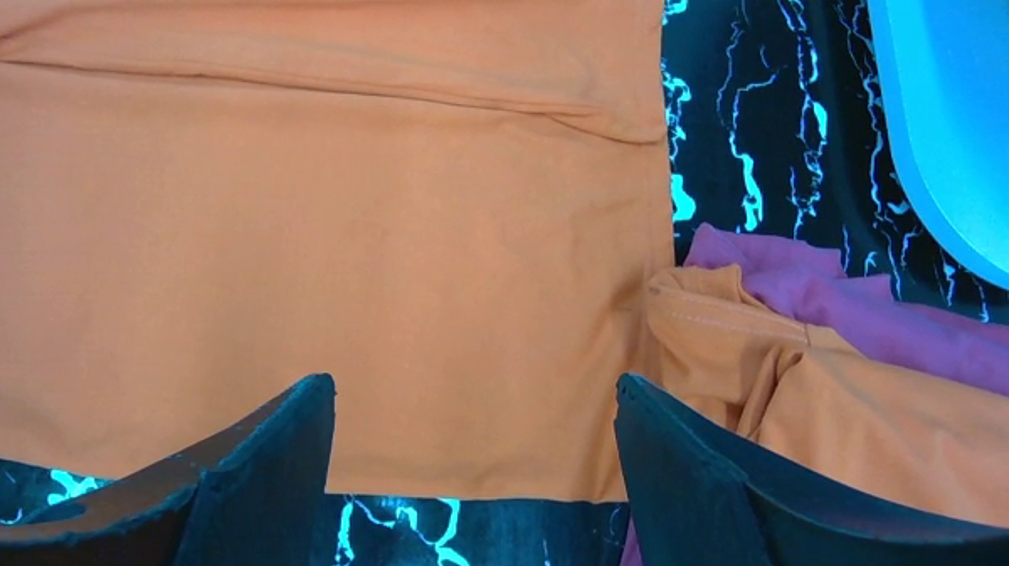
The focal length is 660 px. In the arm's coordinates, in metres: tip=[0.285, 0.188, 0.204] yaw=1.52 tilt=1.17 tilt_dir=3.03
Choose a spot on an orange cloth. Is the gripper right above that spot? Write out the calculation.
Orange cloth: at (910, 437)
Spot straight below the gripper: (418, 456)
Error right in the image ≈ 0.196 m
Error up in the image ≈ 0.000 m
Image right, in the arm's axes = (cos(yaw), sin(yaw)) = (cos(1.52), sin(1.52)) = (0.051, 0.999)
Image up, in the arm's axes = (-sin(yaw), cos(yaw)) = (-0.999, 0.051)
Move = error right × image right + error up × image up = 0.196 × (0.051, 0.999) + 0.000 × (-0.999, 0.051) = (0.010, 0.196) m
Target = tip + move = (0.285, 0.188) + (0.010, 0.196) = (0.295, 0.384) m
Distance to move = √(0.010² + 0.196²) = 0.196 m
Lined up (within 0.02 m)? 0.196 ≥ 0.02, so no
